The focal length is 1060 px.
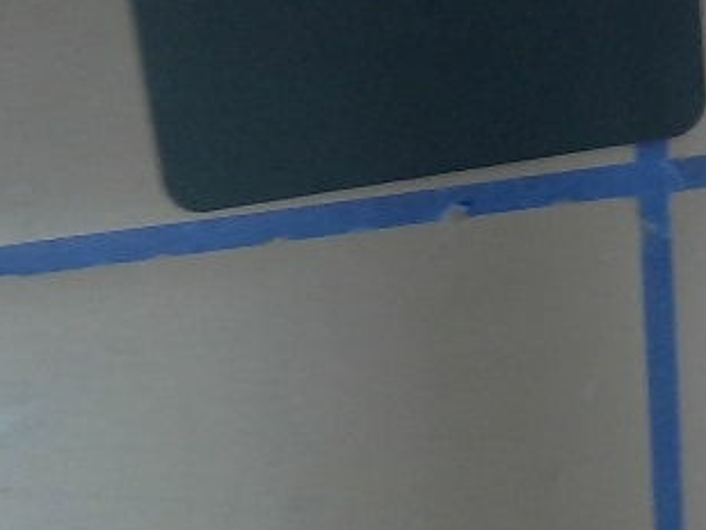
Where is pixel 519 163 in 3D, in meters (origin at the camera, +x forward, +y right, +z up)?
(0.321, 0.050, 0.030)

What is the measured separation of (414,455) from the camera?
1.099ft

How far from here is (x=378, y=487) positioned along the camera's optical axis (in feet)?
1.10

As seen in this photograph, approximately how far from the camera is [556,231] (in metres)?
0.32

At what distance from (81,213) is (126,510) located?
0.10 meters

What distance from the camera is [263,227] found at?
1.063 ft

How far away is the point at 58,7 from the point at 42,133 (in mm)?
36

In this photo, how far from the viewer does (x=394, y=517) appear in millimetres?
338

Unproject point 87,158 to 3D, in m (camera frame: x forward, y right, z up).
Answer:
(0.321, -0.079, 0.031)

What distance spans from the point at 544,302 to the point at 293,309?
0.08 metres

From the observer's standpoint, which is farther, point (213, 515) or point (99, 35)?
point (213, 515)

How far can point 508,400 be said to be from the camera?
0.33 meters

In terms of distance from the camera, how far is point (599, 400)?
33.3cm

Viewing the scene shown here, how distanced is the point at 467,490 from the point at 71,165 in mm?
159

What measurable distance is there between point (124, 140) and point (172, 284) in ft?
0.15

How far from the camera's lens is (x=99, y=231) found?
1.064ft

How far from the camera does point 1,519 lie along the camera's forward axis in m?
0.34

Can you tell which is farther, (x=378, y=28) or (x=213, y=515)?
(x=213, y=515)

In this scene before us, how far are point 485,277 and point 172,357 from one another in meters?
0.10

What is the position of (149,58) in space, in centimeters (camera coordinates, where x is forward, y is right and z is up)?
(31.7, -5.9, 6.0)
